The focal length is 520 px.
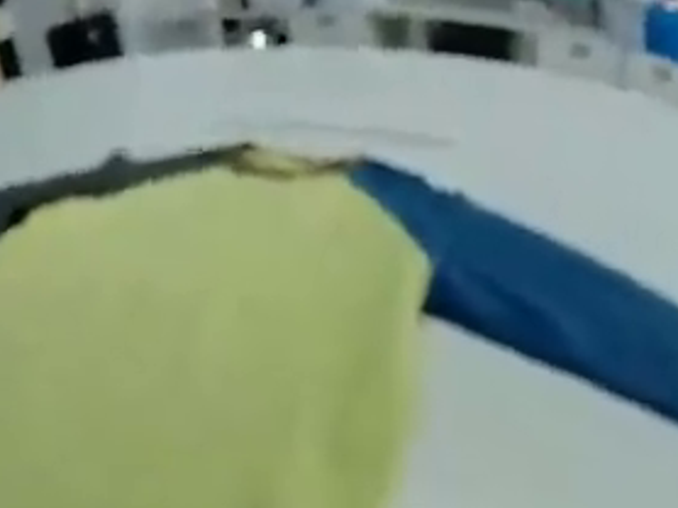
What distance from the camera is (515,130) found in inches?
23.19

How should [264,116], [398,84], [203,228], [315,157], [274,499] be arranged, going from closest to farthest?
1. [274,499]
2. [203,228]
3. [315,157]
4. [264,116]
5. [398,84]

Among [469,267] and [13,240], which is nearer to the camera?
[469,267]

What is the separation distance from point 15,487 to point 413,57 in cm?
102.1

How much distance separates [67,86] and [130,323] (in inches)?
40.66

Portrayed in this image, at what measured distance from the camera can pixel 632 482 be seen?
18.3 centimetres

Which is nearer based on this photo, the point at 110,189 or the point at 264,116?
the point at 110,189

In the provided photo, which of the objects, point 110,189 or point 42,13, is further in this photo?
point 42,13

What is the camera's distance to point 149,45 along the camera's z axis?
2707 millimetres

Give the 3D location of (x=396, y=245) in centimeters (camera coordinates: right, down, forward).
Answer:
(3.8, -0.6, 33.6)

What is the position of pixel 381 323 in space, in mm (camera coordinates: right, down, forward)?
(23, 36, 269)

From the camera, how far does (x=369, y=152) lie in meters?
0.501

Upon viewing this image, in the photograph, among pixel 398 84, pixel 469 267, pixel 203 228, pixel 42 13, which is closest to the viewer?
pixel 469 267

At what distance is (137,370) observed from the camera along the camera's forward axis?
0.241m

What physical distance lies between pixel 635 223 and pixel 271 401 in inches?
13.75

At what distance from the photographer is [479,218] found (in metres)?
0.378

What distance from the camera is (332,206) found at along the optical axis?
389 mm

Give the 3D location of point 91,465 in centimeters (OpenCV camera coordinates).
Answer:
(-10.6, 8.9, 18.8)

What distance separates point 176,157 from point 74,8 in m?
2.672

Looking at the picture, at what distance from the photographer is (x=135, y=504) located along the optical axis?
0.174 m

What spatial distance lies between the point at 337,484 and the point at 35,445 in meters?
0.143

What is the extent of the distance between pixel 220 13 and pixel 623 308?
108.06 inches

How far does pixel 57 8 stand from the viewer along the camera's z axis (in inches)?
98.89
